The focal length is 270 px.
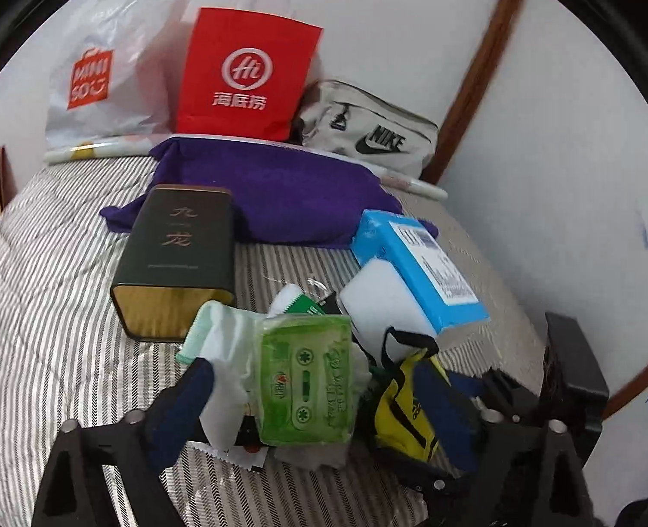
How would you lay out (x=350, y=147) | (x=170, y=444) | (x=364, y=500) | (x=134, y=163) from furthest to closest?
(x=350, y=147) > (x=134, y=163) > (x=364, y=500) > (x=170, y=444)

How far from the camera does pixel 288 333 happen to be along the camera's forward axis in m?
0.139

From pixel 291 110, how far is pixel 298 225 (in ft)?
1.037

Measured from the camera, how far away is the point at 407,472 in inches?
4.61

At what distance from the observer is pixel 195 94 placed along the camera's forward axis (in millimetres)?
363

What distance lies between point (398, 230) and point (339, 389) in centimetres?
19.1

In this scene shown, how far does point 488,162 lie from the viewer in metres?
0.610

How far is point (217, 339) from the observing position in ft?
0.399

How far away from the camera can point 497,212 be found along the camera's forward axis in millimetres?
598

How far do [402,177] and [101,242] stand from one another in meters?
0.560

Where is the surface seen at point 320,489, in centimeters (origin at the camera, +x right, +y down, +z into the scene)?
(-0.1, 14.3, 12.3)

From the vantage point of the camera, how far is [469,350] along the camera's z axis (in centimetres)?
26.8

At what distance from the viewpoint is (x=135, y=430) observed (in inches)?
1.98

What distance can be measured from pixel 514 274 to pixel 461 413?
0.658m

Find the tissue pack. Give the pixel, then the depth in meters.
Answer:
(307, 381), 0.129 meters

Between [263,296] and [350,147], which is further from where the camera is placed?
[350,147]

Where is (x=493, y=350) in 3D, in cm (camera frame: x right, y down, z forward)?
(22.9, 11.0, 28.7)

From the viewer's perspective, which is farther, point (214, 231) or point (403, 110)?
point (403, 110)
